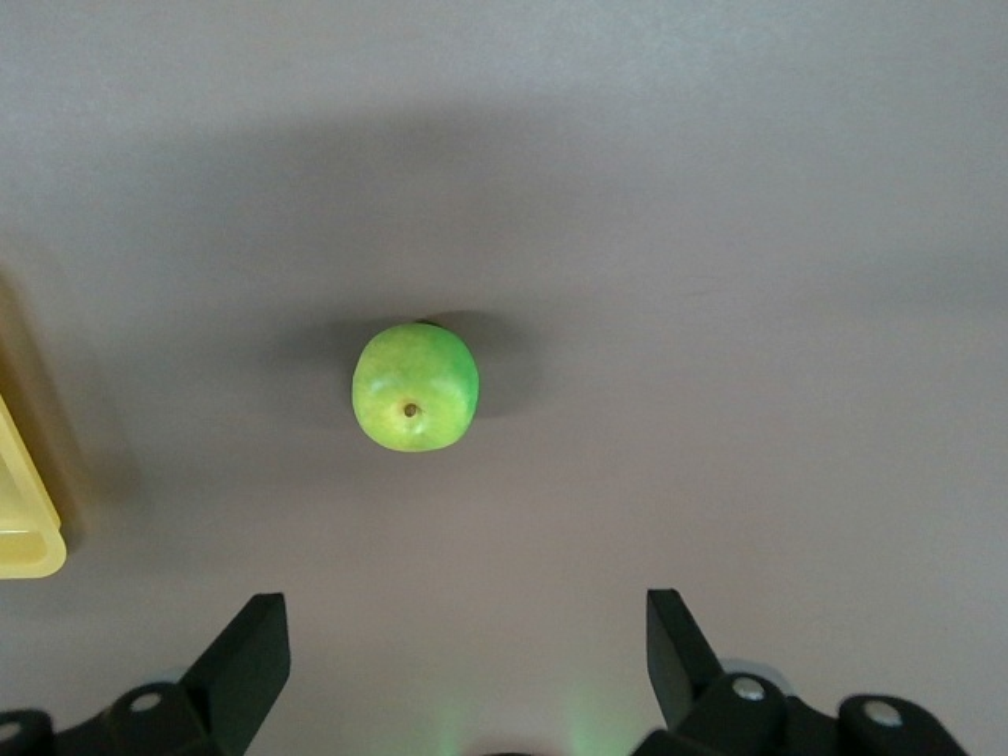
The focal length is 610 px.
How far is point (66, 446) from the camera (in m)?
0.469
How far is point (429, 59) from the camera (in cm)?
34.2
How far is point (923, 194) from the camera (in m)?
0.368
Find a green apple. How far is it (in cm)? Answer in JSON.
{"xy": [415, 377], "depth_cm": 36.4}
